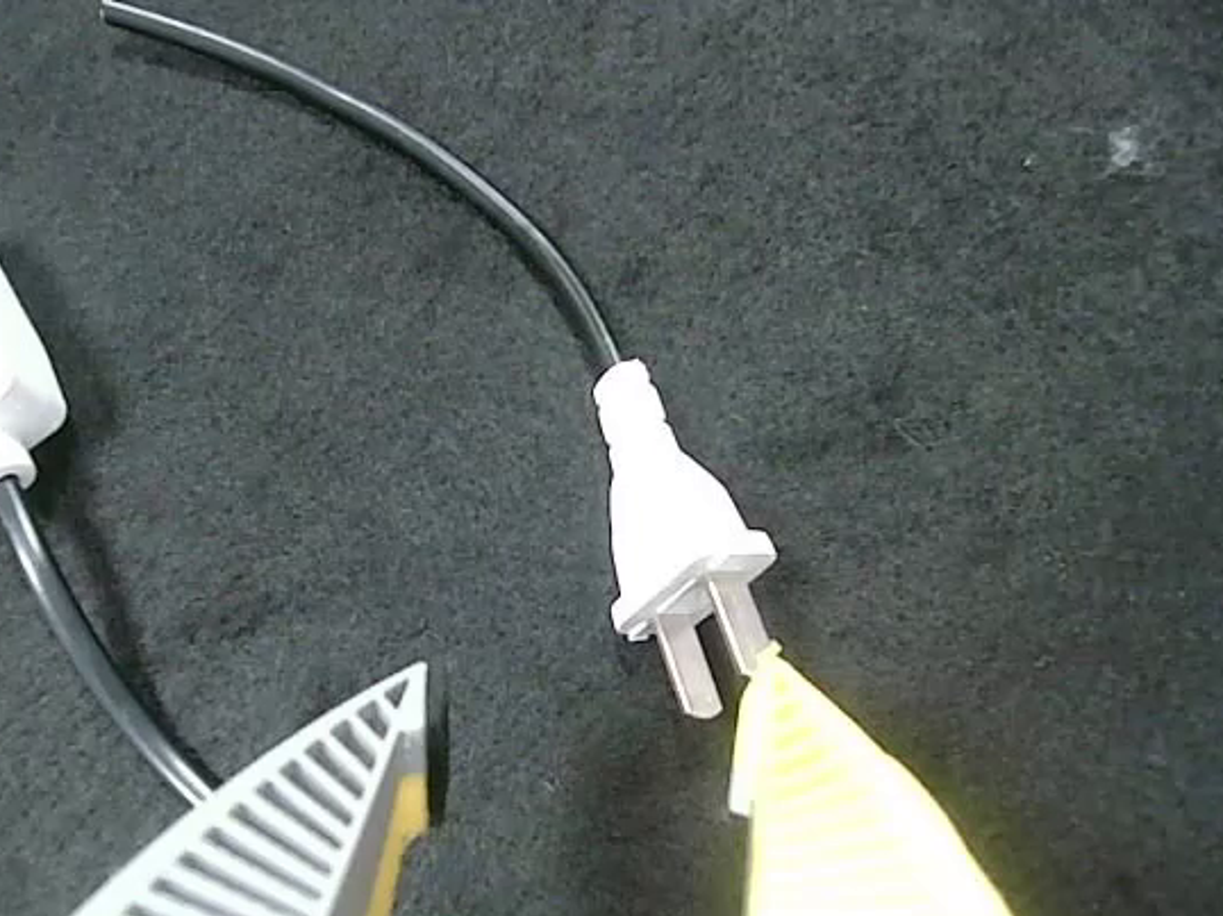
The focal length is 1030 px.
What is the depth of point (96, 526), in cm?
17.6
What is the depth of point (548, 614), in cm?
15.7
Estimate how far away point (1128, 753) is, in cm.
13.8
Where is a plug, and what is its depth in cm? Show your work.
Location: (685, 551)
Opposite edges: (613, 543), (758, 531)
Size in pixels = sqrt((758 - 613)^2 + (543 - 531)^2) = 145 px
True size ≈ 2.0 cm
Distance = focal length * true size / size in pixels = 1030 * 2.0 / 145 = 14.2 cm
